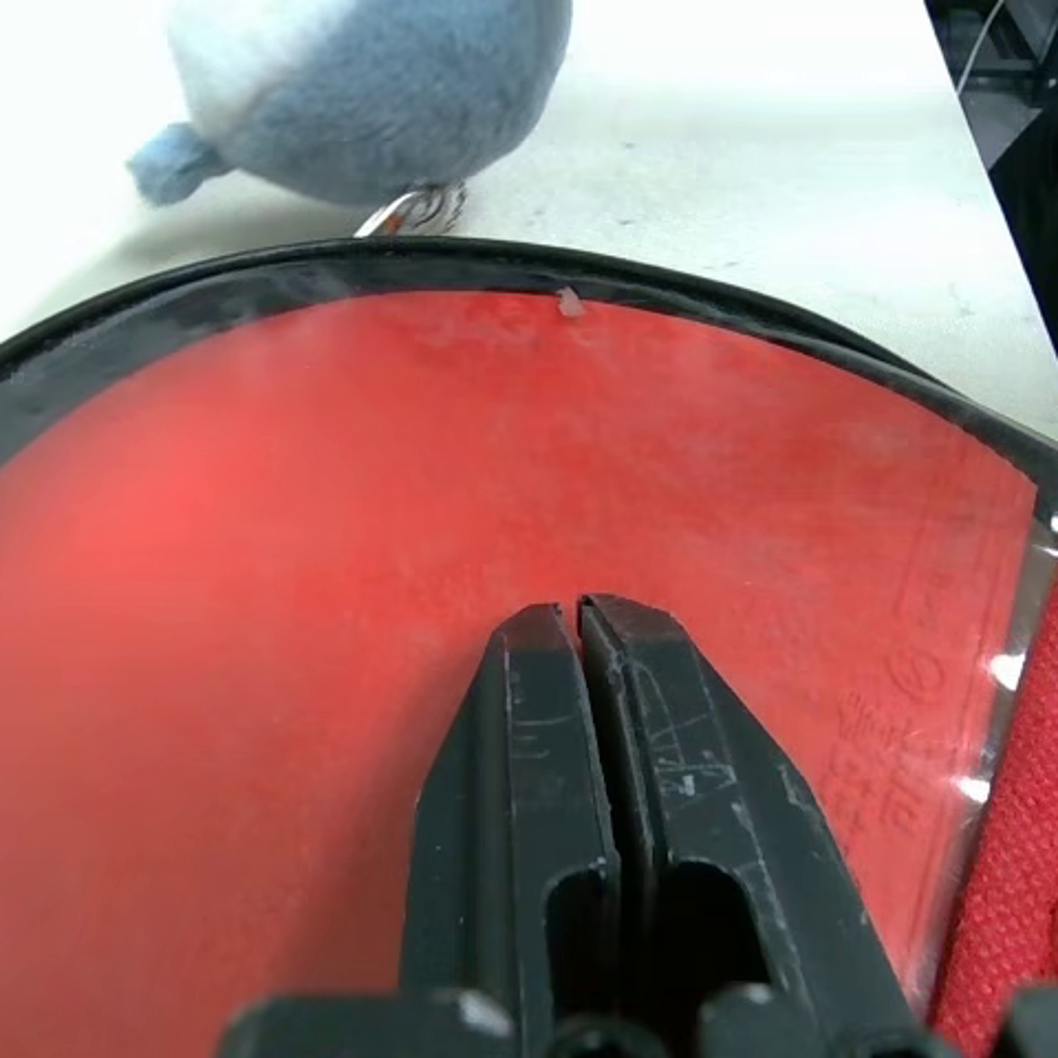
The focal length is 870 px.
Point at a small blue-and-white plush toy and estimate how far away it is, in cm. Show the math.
Position in the image: (344, 100)
Opposite edges: (186, 103), (545, 103)
Size in pixels = 545 - 186 = 359 px
Actual size ≈ 7.4 cm
Depth = focal length · actual size / size in pixels = 870 · 7.4 / 359 = 17.9 cm
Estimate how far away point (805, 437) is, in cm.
13.7
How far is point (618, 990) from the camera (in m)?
0.062
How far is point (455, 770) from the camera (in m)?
0.071
